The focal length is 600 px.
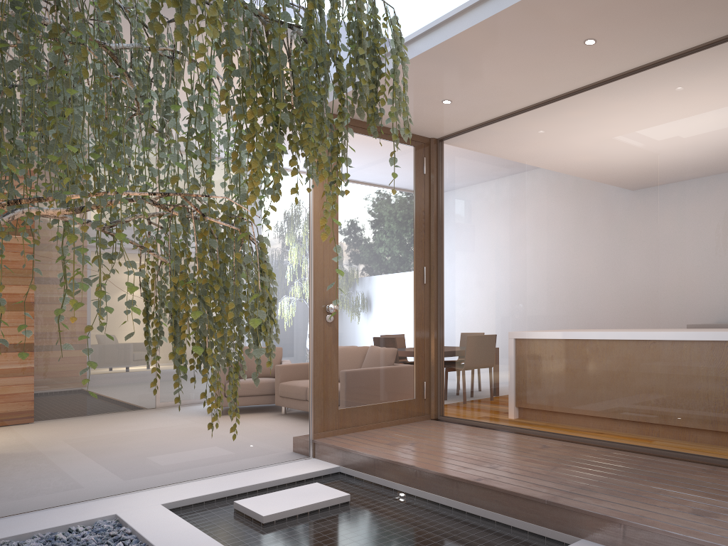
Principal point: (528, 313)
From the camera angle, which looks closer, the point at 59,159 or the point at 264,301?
the point at 59,159

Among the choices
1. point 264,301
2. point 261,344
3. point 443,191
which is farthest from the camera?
point 443,191

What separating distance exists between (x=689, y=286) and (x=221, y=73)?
11.1ft

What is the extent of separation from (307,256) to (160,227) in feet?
7.74

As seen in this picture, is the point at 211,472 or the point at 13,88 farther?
the point at 211,472

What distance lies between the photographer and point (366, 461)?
12.9 ft

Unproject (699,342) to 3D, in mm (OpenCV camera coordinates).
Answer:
(993, 171, 3545)

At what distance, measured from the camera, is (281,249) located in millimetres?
4276

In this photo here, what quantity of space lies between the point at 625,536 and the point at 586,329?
5.88 ft

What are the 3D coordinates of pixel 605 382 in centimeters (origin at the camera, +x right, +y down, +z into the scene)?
(50, 46, 401)

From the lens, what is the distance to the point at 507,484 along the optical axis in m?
3.12

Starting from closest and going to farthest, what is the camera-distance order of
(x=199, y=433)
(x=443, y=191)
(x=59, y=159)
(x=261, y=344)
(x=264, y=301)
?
(x=59, y=159)
(x=264, y=301)
(x=199, y=433)
(x=261, y=344)
(x=443, y=191)

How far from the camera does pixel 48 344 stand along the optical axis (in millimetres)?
3321

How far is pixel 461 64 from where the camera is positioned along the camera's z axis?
3739 millimetres

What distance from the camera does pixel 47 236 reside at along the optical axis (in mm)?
3322

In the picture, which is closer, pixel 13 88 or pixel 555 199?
pixel 13 88

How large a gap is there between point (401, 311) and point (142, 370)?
1905 millimetres

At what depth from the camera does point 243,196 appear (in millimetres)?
1495

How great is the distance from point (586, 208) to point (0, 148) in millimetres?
3352

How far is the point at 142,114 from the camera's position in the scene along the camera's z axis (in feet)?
6.51

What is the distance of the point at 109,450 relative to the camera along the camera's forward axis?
352 cm

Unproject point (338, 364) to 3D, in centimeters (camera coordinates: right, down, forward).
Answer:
(-148, 39, 459)

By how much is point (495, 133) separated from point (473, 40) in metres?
1.35
